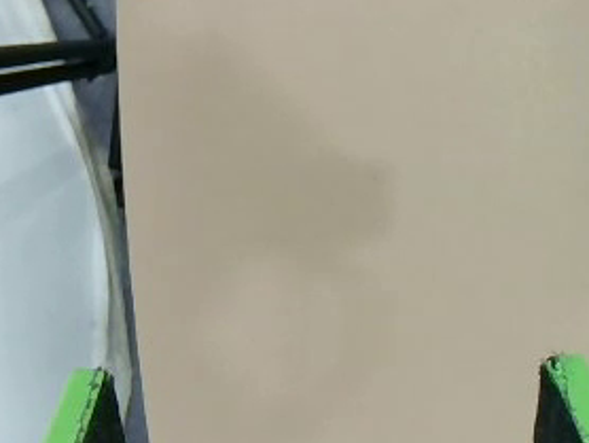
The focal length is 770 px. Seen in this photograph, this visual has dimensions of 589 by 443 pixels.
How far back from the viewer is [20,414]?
83.2cm

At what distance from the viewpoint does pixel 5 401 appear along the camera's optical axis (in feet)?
2.673

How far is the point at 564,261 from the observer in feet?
1.044

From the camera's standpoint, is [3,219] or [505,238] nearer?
[505,238]

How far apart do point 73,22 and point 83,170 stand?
239 mm

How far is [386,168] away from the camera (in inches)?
12.39

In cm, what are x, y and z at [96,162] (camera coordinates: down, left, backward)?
(-8.8, 30.2, -114.1)

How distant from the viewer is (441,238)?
32.0cm

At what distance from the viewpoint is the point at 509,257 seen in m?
0.320

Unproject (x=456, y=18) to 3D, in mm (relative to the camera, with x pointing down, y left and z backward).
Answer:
(-82, -65, -297)

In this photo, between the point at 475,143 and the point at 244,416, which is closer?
the point at 475,143

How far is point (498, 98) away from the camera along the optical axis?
0.304 meters

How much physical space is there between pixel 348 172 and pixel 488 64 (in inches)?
2.86

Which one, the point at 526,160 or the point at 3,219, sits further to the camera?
the point at 3,219

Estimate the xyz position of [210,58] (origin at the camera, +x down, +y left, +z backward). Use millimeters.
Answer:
(-66, 35, -309)

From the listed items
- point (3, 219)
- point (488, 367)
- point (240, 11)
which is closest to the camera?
point (240, 11)

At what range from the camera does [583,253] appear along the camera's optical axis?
31.7cm

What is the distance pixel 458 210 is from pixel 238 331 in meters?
0.110

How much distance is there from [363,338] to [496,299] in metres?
0.061

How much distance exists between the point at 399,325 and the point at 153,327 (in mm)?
109

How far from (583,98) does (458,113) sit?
0.054 meters

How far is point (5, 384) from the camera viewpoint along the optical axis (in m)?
0.822

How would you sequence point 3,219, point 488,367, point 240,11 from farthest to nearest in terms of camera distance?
point 3,219 → point 488,367 → point 240,11
